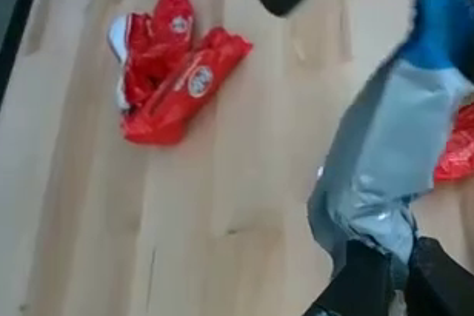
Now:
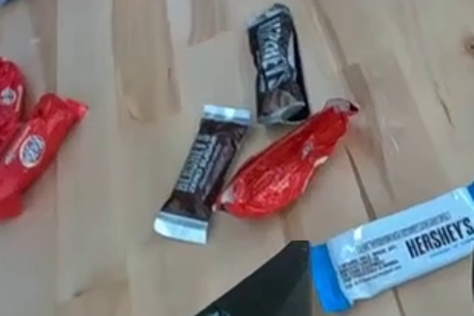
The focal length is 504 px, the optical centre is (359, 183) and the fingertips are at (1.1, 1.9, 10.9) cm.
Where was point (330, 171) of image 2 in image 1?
out of view
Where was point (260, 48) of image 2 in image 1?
[449, 3]
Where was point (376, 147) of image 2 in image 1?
out of view
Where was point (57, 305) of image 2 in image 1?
[210, 239]
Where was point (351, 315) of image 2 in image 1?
out of view
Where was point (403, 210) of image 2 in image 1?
out of view
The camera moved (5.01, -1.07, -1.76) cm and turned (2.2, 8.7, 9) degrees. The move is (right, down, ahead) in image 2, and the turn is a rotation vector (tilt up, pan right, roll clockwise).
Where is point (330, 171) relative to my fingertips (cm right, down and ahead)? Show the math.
Match in image 1: out of view, so can't triangulate
Depth ≈ 26.1 cm
Right of the camera = (x - centre x) · depth / focal length = (330 - 359) · 26.1 / 504 = -1.5 cm
Down from the camera = (y - centre y) · depth / focal length = (171 - 183) · 26.1 / 504 = -0.6 cm
From the fingertips = (right, down, depth) - fingertips = (-1.5, -0.6, 26.1) - (1.1, 1.9, 10.9) = (-2.6, -2.5, 15.2) cm
If I closed now, would that point be between the fingertips? no
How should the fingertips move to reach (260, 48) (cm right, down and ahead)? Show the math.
Match in image 1: (449, 3)
Lens distortion: small
With the camera's turn undone = (449, 3) rotated by (-2.2, -8.7, -9) degrees = (344, 21)
Parallax in x = 344 - 260 = 84 px
Pixels from centre = 344 - 359 = -15 px
Depth = (focal length · move right - pixels from centre · move ahead) / parallax = (504 · 5.01 - (-15) · (-1.76)) / 84 = (2525.04 - 26.4) / 84 = 2498.64 / 84 = 29.7 cm
Right of the camera = (x - centre x) · depth / focal length = (260 - 359) · 29.7 / 504 = -5.8 cm
Down from the camera = (y - centre y) · depth / focal length = (48 - 183) · 29.7 / 504 = -8.0 cm
From the fingertips = (right, down, depth) - fingertips = (-5.8, -8.0, 29.7) - (1.1, 1.9, 10.9) = (-6.9, -9.9, 18.8) cm
If I closed now, would that point be between the fingertips? no
